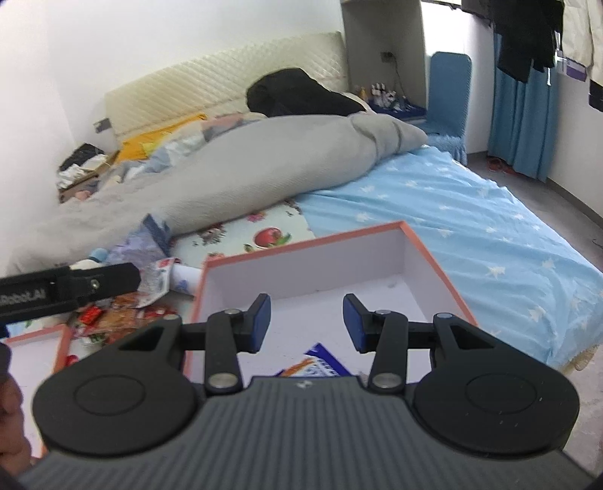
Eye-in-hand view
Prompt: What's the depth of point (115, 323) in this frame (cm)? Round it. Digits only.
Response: 44

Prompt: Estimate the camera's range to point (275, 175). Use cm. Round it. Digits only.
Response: 74

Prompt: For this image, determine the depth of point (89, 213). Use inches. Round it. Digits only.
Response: 29

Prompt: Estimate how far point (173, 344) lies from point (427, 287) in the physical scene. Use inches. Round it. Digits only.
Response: 15

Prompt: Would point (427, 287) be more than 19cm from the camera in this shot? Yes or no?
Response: Yes.

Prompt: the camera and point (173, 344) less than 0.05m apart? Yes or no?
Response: No.

